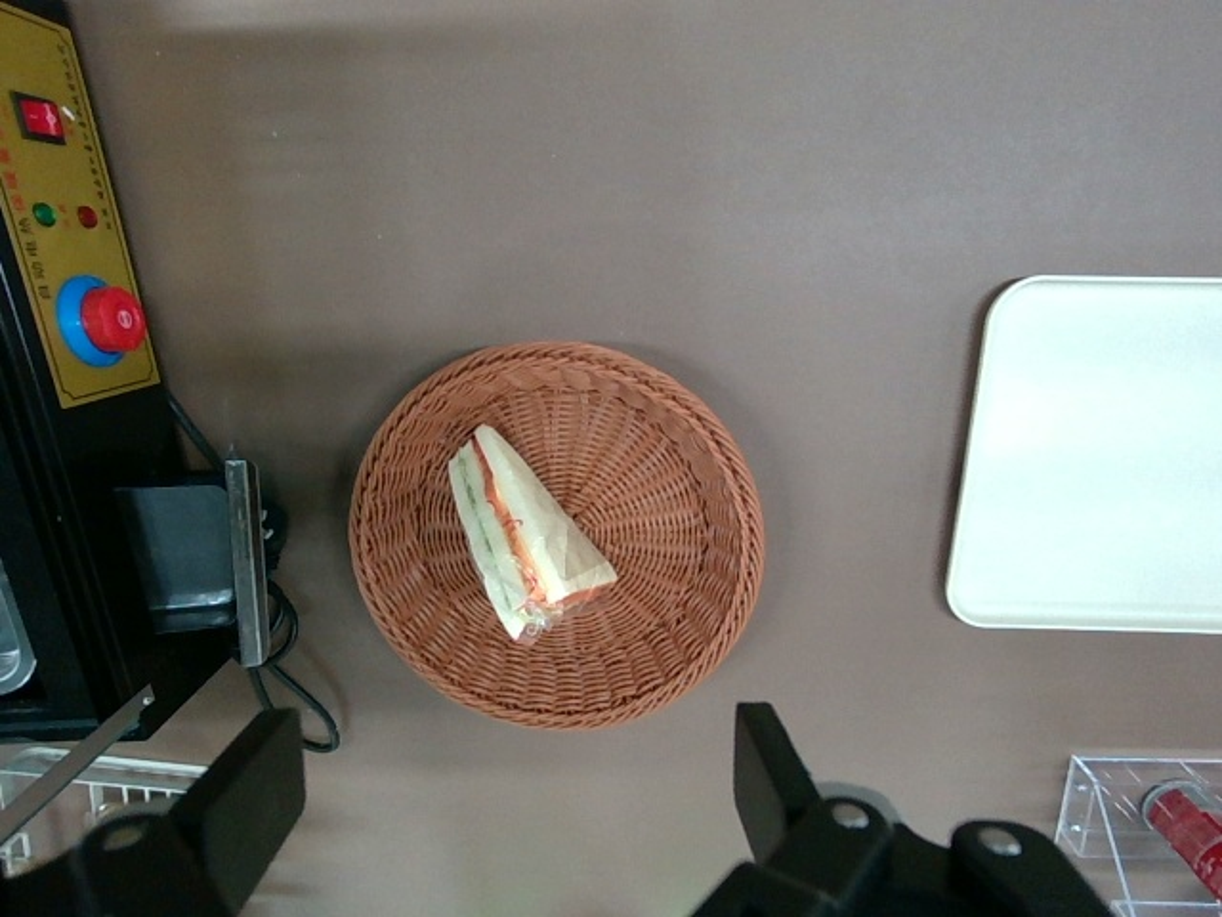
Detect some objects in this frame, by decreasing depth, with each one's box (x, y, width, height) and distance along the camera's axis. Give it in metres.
1. clear plastic bin: [1056, 755, 166, 162]; 0.631 m
2. white tray: [947, 277, 275, 355]; 0.546 m
3. round wicker basket: [349, 342, 415, 386]; 0.545 m
4. clear plastic bin: [0, 562, 36, 133]; 0.493 m
5. black yellow control box: [0, 0, 233, 741]; 0.470 m
6. wrapped sandwich: [449, 426, 168, 216]; 0.460 m

